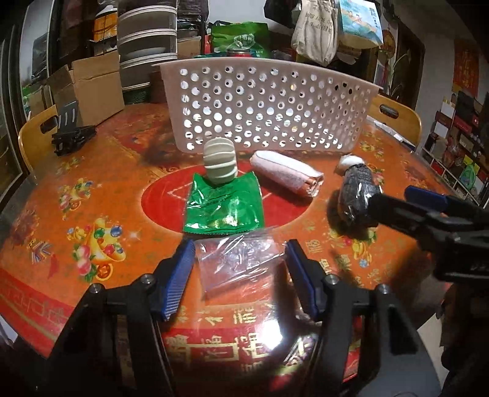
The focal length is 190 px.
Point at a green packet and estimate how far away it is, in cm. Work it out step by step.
Position in the image: (225, 205)
Endpoints: (186, 204), (261, 202)
Span in pixels = sqrt((261 - 186)^2 + (204 - 202)^2) = 75 px
Real span ≈ 6.4 cm
Depth = focal length * real span / span in pixels = 190 * 6.4 / 75 = 16.2 cm
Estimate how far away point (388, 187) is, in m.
0.206
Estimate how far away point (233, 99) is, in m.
0.182
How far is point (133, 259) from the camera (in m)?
0.124
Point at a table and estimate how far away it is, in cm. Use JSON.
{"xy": [92, 195], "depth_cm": 17.6}
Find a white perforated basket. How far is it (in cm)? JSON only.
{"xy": [269, 101], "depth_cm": 18.6}
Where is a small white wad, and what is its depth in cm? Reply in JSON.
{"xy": [350, 160], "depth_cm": 20.6}
